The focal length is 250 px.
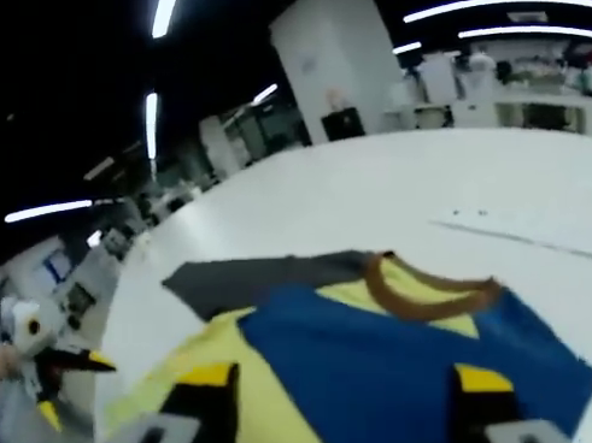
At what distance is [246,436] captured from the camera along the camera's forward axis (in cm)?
13.8

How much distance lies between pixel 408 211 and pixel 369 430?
0.30 meters

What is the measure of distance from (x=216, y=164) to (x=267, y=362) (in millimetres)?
5669

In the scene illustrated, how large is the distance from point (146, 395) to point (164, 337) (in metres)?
0.10

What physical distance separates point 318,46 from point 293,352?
3.00 metres

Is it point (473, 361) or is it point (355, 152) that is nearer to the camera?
point (473, 361)

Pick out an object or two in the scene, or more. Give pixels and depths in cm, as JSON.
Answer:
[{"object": "brown collar", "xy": [431, 297], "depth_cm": 18.1}, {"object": "blue panel", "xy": [400, 360], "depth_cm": 14.7}]

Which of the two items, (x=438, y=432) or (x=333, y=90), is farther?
(x=333, y=90)

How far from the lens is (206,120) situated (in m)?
5.12

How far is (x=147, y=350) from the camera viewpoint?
29.8cm

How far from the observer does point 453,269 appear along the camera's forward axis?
0.675ft

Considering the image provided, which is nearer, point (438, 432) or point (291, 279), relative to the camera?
point (438, 432)

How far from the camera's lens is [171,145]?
15.903 ft

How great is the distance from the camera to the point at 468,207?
0.932ft

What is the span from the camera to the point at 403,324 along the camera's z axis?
6.80 inches

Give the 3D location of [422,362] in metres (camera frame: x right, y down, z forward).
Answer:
(0.083, 0.096, 0.136)

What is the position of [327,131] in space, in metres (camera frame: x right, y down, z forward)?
(0.311, -0.978, 2.610)

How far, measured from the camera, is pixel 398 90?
2.10 meters
